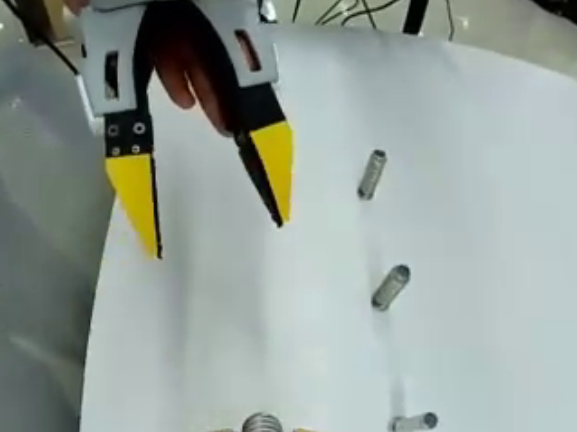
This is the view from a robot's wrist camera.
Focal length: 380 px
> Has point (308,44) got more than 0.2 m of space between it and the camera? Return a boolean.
True
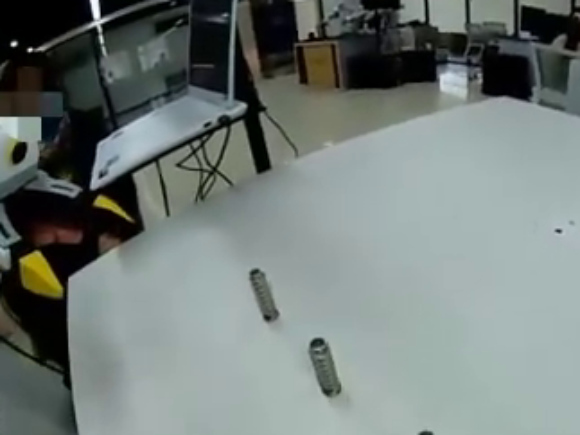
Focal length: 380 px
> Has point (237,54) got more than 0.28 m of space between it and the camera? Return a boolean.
True
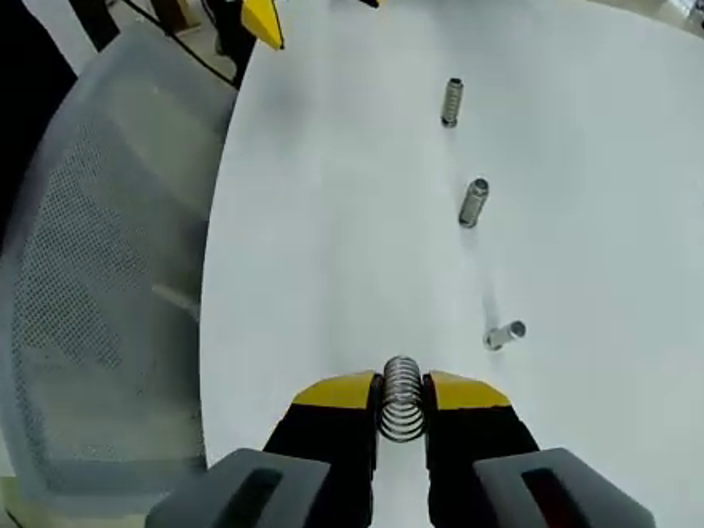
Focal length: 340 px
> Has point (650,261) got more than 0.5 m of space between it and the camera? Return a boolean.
False
